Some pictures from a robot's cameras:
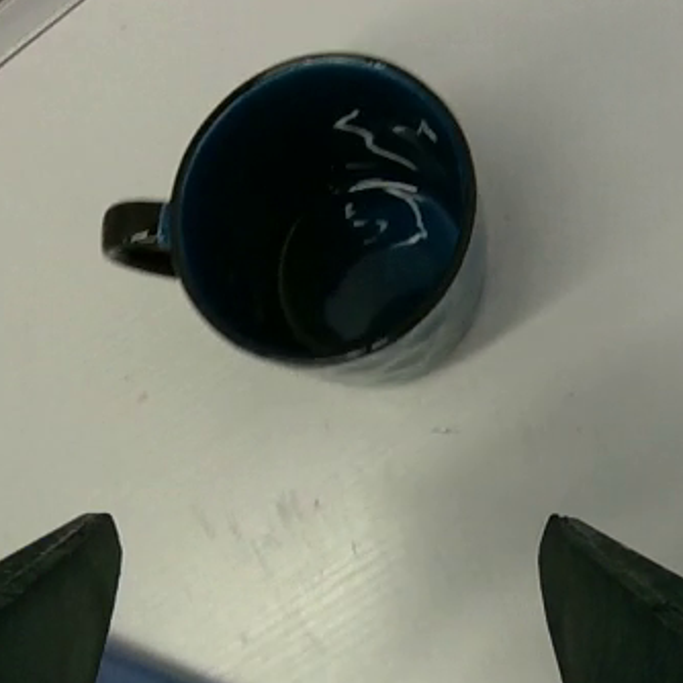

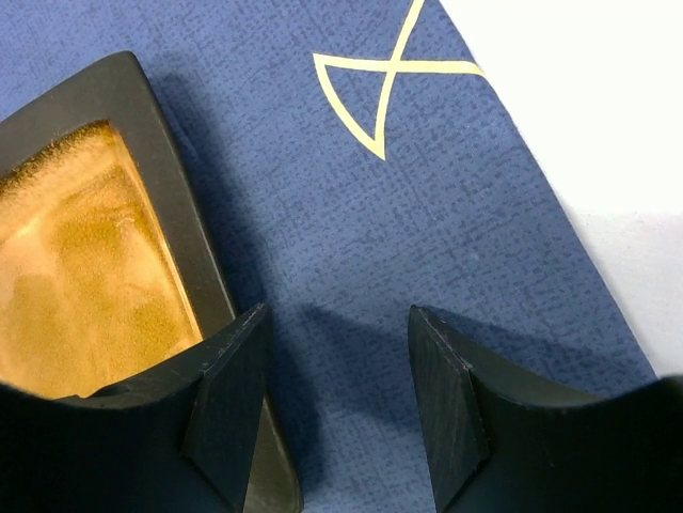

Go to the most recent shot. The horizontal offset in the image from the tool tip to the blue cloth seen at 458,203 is 4.0 cm to the right.
